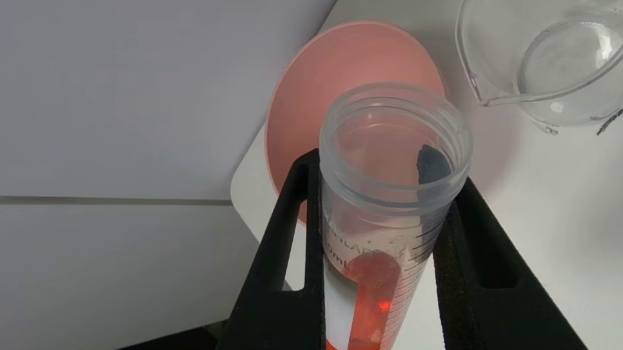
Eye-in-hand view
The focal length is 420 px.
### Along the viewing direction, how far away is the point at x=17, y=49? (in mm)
~268mm.

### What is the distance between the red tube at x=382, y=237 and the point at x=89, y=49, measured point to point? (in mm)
~274mm.

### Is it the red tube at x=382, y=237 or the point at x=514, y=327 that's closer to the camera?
The point at x=514, y=327.

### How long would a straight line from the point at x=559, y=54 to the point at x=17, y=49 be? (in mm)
~346mm.

